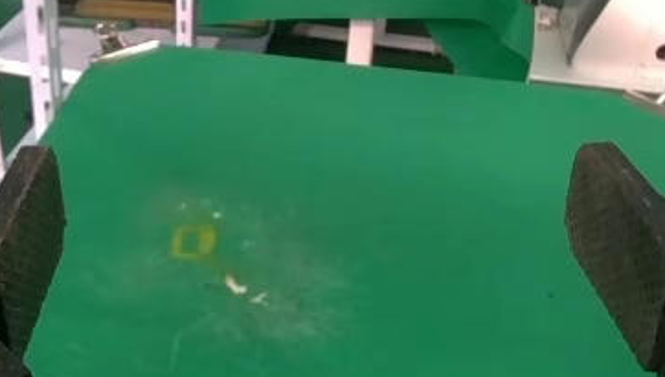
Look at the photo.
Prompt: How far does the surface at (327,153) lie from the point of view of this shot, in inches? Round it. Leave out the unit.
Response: 29

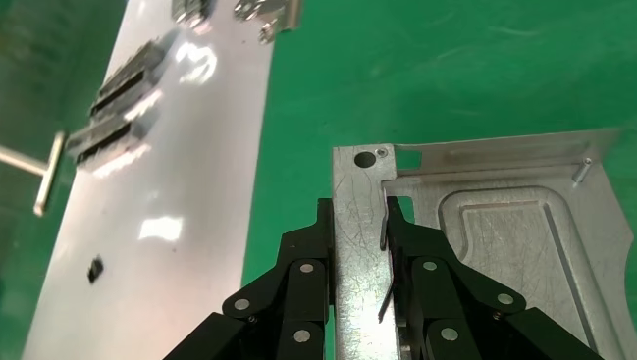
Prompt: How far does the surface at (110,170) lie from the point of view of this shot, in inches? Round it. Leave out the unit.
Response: 25

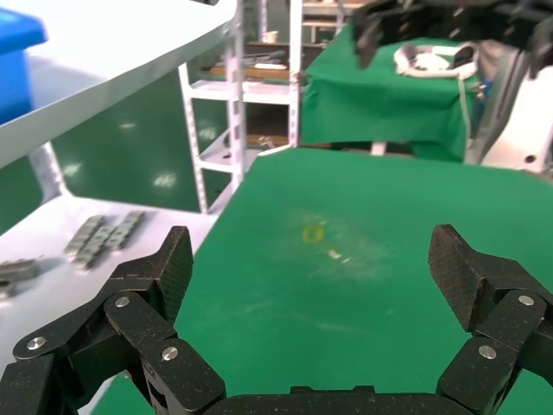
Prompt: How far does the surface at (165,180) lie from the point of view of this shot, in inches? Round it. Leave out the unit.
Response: 104

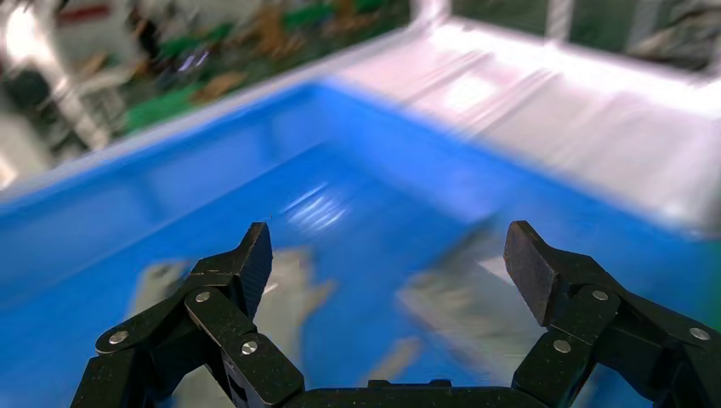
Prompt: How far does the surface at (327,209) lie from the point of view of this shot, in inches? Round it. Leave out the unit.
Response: 14

